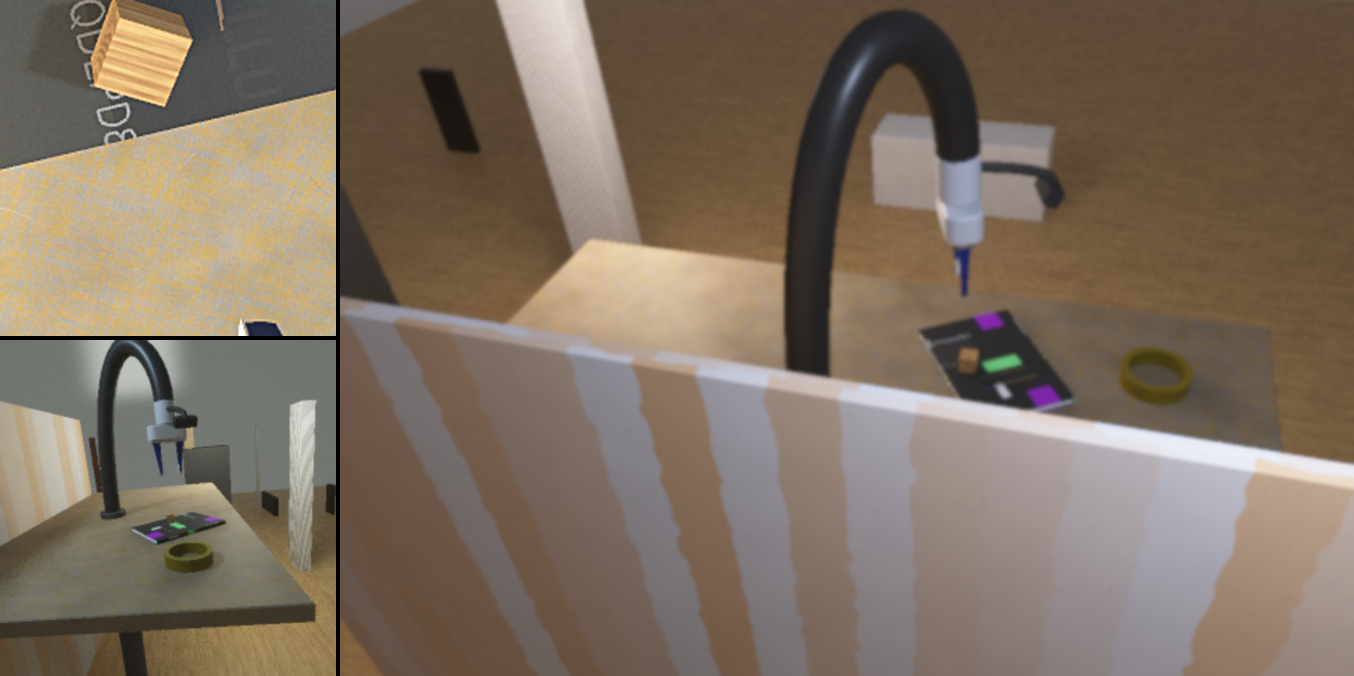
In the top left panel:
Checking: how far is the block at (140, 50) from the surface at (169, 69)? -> Roughly 1.1 centimeters.
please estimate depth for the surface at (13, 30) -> Somewhere near 25.7 centimeters.
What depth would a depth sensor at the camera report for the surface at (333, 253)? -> It's about 33.4 centimeters away.
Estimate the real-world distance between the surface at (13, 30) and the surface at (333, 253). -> It's about 16.1 centimeters.
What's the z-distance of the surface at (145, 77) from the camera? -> It's about 24.7 centimeters away.
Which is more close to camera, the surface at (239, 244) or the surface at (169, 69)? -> The surface at (169, 69), it seems.
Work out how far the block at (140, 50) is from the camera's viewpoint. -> Looks like 24.2 centimeters.
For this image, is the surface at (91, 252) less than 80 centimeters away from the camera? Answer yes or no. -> yes
